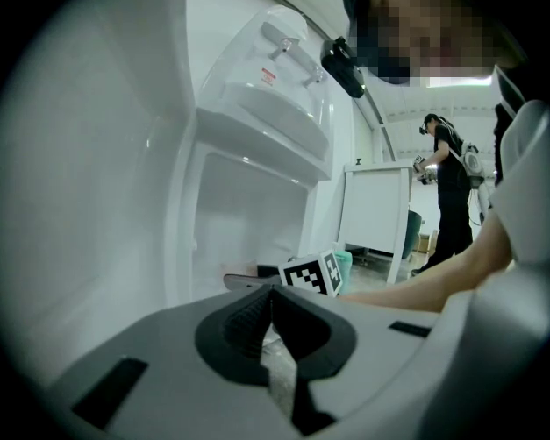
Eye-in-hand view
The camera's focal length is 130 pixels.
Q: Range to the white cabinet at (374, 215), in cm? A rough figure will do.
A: Around 79 centimeters.
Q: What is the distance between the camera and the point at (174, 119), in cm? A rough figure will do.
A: Approximately 8 centimeters.
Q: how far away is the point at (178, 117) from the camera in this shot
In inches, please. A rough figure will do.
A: About 3 inches.
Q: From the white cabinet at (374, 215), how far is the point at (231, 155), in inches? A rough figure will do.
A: Estimated: 38 inches.
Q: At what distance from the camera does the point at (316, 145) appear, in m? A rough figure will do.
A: 0.21 meters or so.
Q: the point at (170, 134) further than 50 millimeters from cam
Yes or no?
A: yes
